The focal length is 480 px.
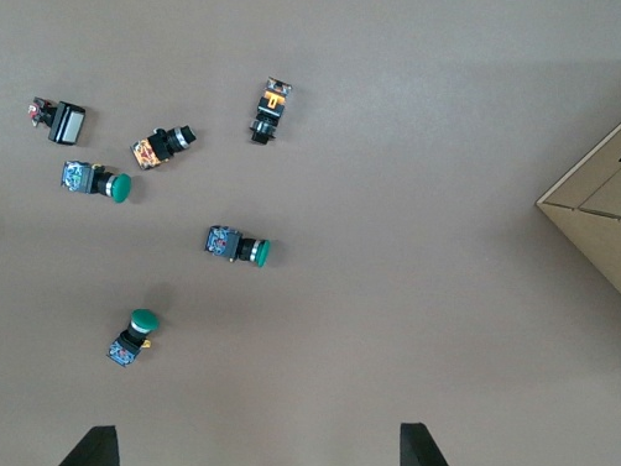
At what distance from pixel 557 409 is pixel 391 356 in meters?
0.251

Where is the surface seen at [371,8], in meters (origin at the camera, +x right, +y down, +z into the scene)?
(0.073, -0.270, 0.591)

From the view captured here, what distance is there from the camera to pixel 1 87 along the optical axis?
1.976 feet

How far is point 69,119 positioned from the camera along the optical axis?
22.96 inches

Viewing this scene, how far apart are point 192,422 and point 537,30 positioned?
2.264 ft

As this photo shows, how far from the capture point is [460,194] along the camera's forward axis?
2.058ft

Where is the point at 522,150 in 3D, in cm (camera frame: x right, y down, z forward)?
(26.7, -10.4, 61.8)

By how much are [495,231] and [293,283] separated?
27.4 cm

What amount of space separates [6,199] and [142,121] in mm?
217

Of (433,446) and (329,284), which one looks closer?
(433,446)

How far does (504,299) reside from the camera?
0.651 meters

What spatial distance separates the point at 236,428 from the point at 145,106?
0.464 m

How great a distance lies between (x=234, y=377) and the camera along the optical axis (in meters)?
0.668

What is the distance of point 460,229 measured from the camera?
63.5 centimetres

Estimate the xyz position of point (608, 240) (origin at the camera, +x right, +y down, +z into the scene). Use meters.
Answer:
(0.319, 0.008, 0.524)

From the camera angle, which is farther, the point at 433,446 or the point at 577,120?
the point at 577,120

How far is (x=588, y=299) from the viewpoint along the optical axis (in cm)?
65.1

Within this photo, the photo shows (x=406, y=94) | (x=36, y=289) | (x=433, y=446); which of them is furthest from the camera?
(x=36, y=289)

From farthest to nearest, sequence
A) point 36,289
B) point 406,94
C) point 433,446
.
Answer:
point 36,289
point 406,94
point 433,446

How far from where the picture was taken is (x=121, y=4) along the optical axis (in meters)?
0.588

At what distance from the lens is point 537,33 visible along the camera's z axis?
0.596 m

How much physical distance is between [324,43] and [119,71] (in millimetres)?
259

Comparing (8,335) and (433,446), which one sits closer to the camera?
(433,446)
